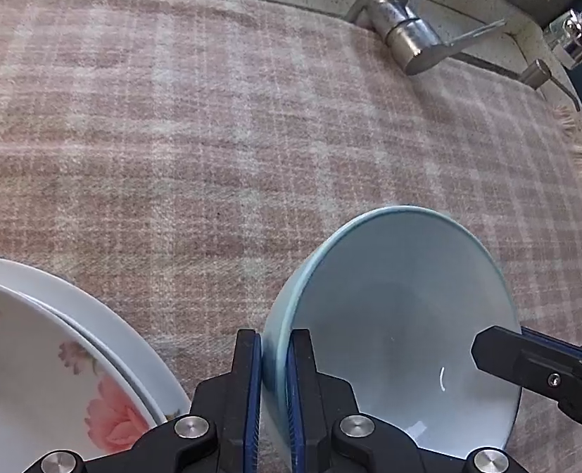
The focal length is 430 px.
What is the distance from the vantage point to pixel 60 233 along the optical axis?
0.19 m

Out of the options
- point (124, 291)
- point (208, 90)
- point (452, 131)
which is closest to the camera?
point (124, 291)

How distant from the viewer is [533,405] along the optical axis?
0.28 metres

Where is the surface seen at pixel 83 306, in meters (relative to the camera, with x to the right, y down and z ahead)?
(-0.082, 0.028, 0.157)

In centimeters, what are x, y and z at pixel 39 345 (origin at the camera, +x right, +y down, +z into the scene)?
(-8.8, 3.9, 13.0)

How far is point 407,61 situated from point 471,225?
0.14 m

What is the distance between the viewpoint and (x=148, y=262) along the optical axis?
20.4 centimetres

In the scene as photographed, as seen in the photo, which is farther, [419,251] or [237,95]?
[237,95]

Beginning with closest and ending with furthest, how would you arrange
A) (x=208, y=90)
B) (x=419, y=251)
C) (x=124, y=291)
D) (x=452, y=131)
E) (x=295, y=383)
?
(x=295, y=383) < (x=419, y=251) < (x=124, y=291) < (x=208, y=90) < (x=452, y=131)

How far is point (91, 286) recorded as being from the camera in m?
0.19

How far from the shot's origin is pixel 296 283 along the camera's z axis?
121 millimetres

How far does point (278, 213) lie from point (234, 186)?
29 millimetres

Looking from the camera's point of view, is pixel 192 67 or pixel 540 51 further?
pixel 540 51

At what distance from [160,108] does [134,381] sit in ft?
0.52

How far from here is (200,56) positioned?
26.3 cm

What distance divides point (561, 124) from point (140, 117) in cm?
49.4

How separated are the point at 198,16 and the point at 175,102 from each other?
0.280 ft

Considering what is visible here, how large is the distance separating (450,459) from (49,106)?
24.2 centimetres

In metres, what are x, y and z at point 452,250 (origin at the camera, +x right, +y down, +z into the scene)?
(0.063, 0.006, 0.162)

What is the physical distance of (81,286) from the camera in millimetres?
188

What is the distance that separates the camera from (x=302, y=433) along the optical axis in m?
0.08

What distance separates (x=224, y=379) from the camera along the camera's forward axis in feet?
0.33
